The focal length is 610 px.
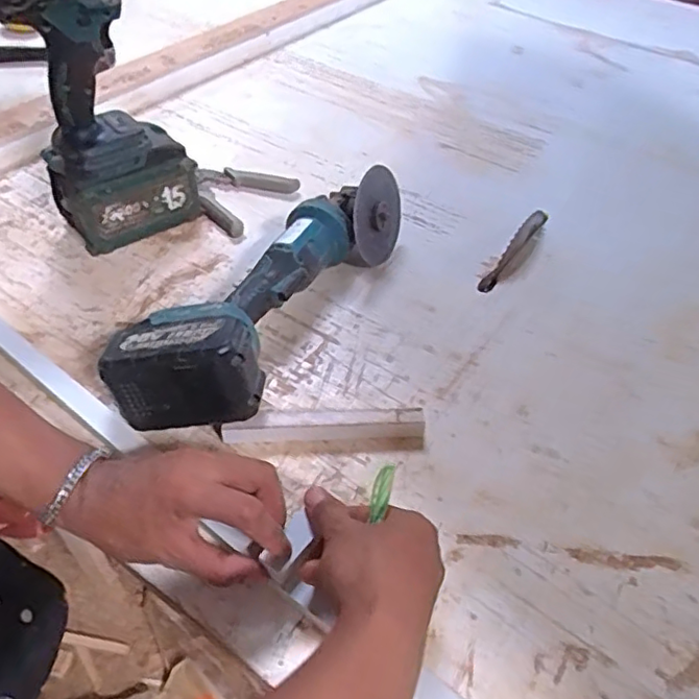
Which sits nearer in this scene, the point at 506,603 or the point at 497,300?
the point at 506,603

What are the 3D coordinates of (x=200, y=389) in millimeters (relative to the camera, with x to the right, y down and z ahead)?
(-113, 30, 465)

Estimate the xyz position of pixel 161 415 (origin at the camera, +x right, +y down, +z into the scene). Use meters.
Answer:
(-0.149, 0.052, 0.484)

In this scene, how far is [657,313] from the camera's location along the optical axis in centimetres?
64.3

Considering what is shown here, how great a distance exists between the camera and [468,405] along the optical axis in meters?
0.534

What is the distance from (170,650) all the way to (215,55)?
107.6cm

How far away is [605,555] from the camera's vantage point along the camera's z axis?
444mm

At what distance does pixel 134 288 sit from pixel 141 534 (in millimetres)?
316

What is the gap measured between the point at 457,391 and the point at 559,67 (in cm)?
87.2

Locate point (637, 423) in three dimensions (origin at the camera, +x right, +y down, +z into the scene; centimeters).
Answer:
(25.1, 6.4, 53.3)

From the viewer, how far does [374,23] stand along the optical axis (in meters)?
1.152

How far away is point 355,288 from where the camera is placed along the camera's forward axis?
0.641 meters

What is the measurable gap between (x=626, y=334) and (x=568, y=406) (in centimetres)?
13.1

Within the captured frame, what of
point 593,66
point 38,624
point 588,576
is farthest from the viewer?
point 593,66

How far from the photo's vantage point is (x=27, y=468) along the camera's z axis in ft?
1.225

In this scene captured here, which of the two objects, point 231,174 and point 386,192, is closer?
point 386,192

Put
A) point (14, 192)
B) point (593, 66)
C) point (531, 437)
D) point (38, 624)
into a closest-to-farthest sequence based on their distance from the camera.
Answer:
point (531, 437), point (38, 624), point (14, 192), point (593, 66)

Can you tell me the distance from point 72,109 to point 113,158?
0.055m

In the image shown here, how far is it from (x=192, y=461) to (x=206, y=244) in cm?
34.6

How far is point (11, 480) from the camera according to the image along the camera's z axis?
0.371 meters

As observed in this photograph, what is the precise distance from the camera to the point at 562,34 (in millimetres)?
1236

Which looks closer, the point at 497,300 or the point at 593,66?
the point at 497,300

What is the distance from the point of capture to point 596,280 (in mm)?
699
